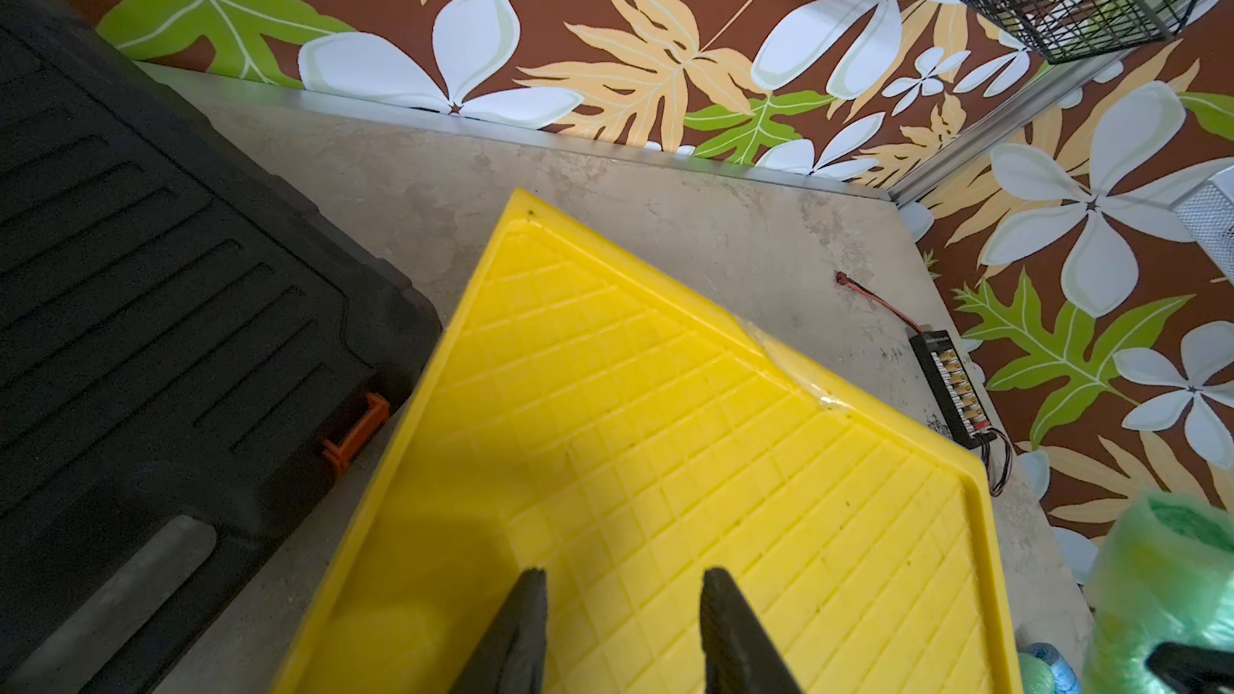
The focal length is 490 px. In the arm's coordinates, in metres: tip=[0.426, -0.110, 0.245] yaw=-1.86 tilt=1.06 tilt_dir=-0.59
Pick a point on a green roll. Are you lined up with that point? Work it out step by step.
Green roll: pixel (1179, 575)
Going straight down, the gripper lands at: (606, 599)
Error right in the image: about 0.225 m
Error up in the image: about 0.009 m
Image right, in the arm's axes = (cos(yaw), sin(yaw)) = (cos(-1.86), sin(-1.86)) = (-0.285, -0.958)
Image up, in the arm's axes = (-sin(yaw), cos(yaw)) = (0.958, -0.285)
Move = error right * image right + error up * image up = 0.225 * (-0.285, -0.958) + 0.009 * (0.958, -0.285) = (-0.056, -0.218) m
New position = tip + move = (0.426, -0.110) + (-0.056, -0.218) = (0.370, -0.328) m
Length of the move = sqrt((-0.056)^2 + (-0.218)^2) = 0.225 m
Lined up (within 0.02 m)? 0.225 >= 0.02, so no
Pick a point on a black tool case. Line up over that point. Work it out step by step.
Black tool case: pixel (171, 331)
Going straight down, the gripper lands at: (606, 599)
Error right in the image: about -0.135 m
Error up in the image: about 0.093 m
Image right, in the arm's axes = (cos(yaw), sin(yaw)) = (cos(-1.86), sin(-1.86)) = (-0.285, -0.958)
Image up, in the arm's axes = (-sin(yaw), cos(yaw)) = (0.958, -0.285)
Move = error right * image right + error up * image up = -0.135 * (-0.285, -0.958) + 0.093 * (0.958, -0.285) = (0.128, 0.103) m
New position = tip + move = (0.426, -0.110) + (0.128, 0.103) = (0.554, -0.007) m
Length of the move = sqrt(0.128^2 + 0.103^2) = 0.164 m
Lined up already (within 0.02 m)? 0.164 >= 0.02, so no
